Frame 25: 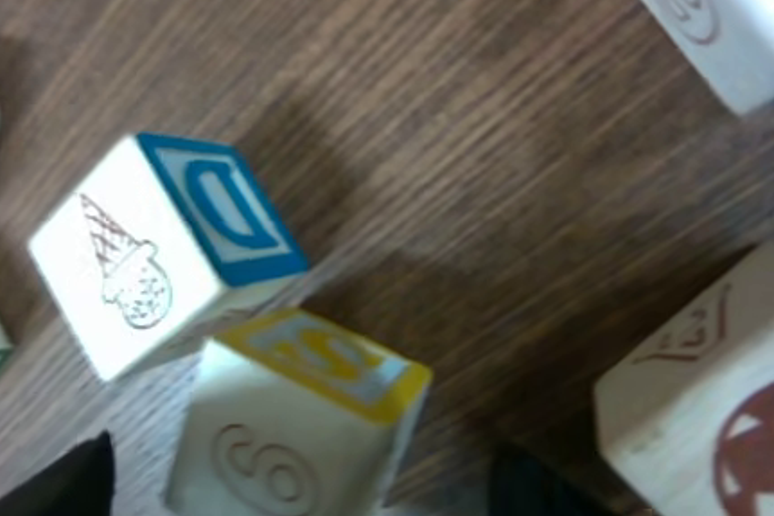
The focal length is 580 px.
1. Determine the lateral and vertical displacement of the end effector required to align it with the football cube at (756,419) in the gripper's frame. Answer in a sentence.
Along its own axes, the gripper should go toward the football cube at (756,419) by 4.6 cm to the right and 3.2 cm up.
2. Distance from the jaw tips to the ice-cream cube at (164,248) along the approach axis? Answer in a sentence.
Only counting the approach direction, the ice-cream cube at (164,248) is forward of the fingertip plane by 1.0 cm.
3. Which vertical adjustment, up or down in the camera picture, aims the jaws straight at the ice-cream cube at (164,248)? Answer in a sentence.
To point right at the ice-cream cube at (164,248), the image-frame shift for the gripper is up.
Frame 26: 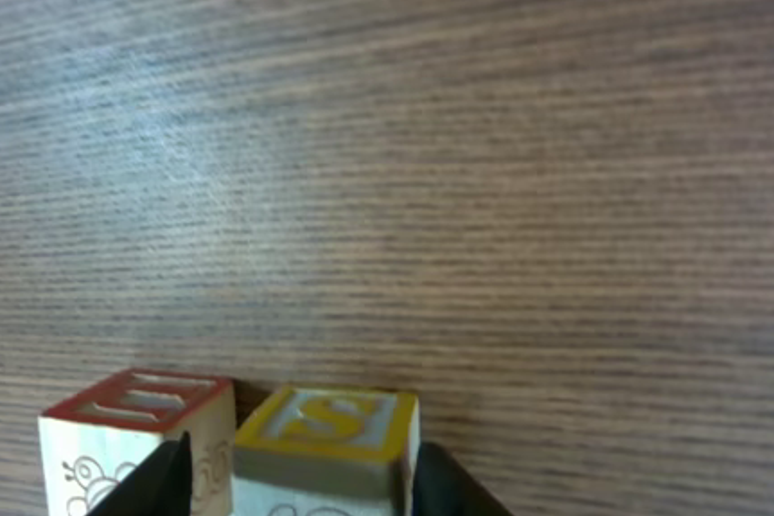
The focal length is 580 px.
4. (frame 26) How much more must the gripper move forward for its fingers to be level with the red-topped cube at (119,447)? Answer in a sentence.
The along-axis distance from the fingertips to the red-topped cube at (119,447) works out to 1.2 cm.
